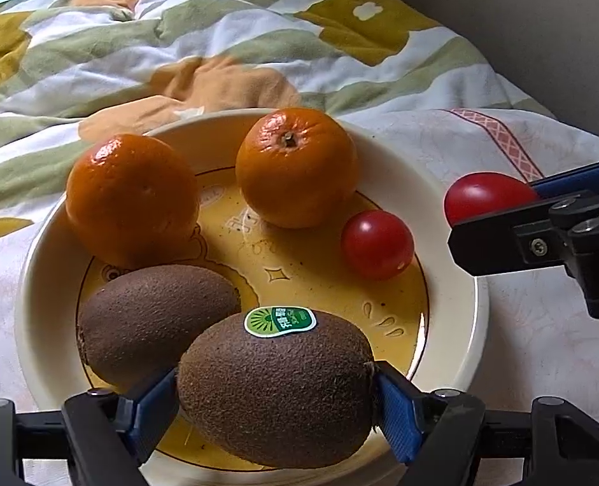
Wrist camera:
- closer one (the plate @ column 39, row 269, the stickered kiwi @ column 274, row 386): The stickered kiwi
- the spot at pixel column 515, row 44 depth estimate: 82 cm
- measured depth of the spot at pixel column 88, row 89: 61 cm
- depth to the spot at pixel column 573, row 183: 14 cm
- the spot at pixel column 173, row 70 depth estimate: 64 cm
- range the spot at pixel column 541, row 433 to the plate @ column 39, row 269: 20 cm
